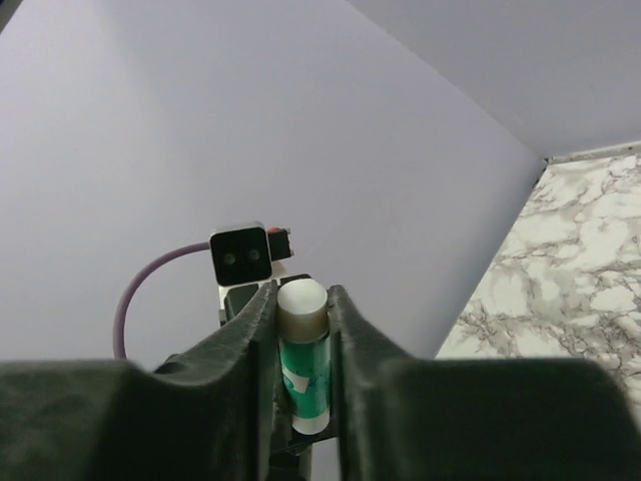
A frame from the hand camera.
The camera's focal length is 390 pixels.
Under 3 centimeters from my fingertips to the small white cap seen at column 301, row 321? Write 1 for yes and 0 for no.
1
